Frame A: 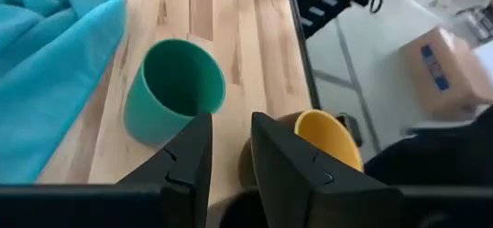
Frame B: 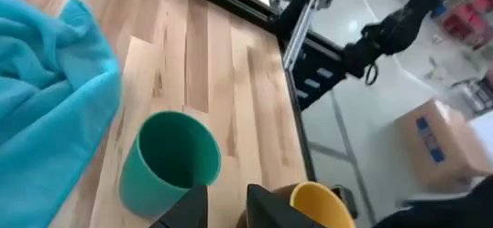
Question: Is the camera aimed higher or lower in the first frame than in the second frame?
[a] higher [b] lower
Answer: b

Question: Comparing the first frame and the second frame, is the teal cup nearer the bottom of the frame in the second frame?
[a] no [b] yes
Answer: b

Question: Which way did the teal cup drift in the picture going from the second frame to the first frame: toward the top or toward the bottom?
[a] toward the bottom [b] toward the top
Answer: b

